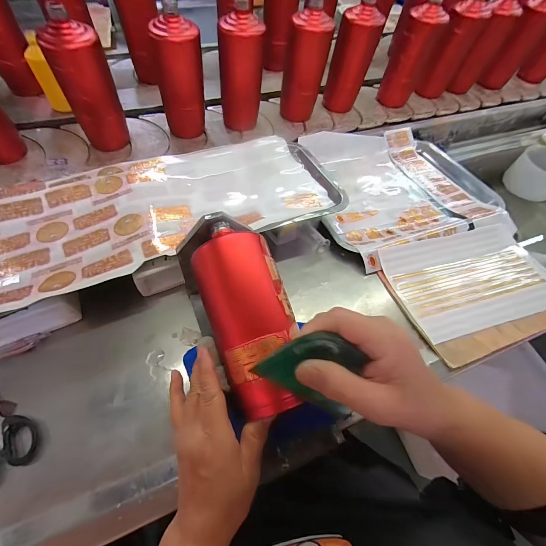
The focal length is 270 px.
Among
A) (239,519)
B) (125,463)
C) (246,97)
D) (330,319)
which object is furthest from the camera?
(246,97)

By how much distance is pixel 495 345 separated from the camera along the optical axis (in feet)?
1.196

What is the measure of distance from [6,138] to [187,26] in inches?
14.43

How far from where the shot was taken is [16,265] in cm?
32.7

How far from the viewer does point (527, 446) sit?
0.208 metres

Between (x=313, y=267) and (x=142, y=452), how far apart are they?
328mm

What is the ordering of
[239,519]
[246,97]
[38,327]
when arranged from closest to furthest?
[239,519]
[38,327]
[246,97]

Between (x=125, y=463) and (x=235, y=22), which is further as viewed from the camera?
(x=235, y=22)

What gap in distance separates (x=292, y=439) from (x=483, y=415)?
0.543 feet

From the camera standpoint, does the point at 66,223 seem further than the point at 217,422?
Yes

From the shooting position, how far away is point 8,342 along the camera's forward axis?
0.310m

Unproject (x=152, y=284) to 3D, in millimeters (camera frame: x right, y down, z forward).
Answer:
(-166, 16, 363)

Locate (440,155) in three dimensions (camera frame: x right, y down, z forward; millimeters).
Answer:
(361, -254, 619)

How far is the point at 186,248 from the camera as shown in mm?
308

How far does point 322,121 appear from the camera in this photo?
64.3cm

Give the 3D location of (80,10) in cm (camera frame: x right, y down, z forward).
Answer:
(-38.3, -52.1, 53.5)

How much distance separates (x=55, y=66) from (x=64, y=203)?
0.209m

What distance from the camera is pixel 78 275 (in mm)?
321

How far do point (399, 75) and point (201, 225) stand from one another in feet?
2.151

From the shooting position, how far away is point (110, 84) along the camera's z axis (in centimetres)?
46.0

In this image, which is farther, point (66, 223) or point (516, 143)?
point (516, 143)

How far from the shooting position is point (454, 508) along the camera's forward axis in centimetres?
21.9

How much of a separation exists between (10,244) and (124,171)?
0.624 feet
